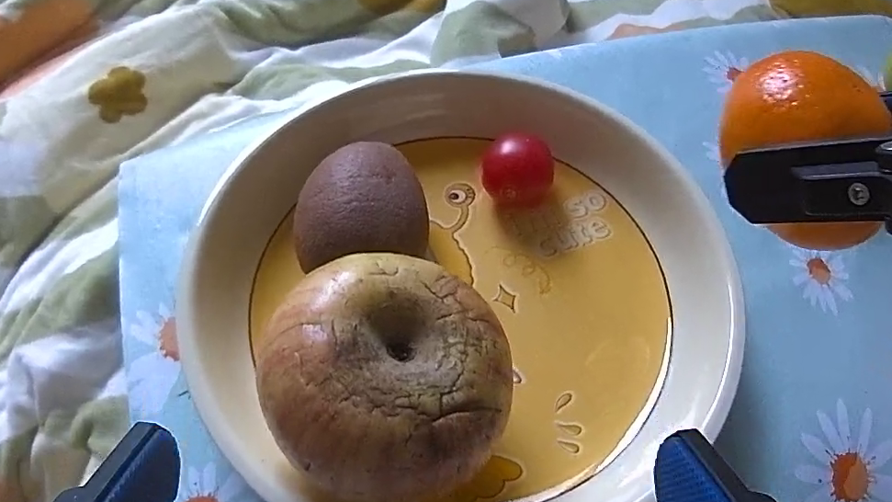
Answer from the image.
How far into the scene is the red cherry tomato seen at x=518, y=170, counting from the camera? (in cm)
22 cm from the camera.
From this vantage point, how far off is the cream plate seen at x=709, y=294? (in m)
I'd estimate 0.19 m.
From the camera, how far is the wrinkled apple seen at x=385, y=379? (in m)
Depth: 0.13 m.
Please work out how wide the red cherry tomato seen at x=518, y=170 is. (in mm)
It measures about 29 mm.
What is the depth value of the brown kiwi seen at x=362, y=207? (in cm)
Maybe 19 cm.
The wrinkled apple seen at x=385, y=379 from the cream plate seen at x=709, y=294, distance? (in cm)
My estimate is 13 cm.
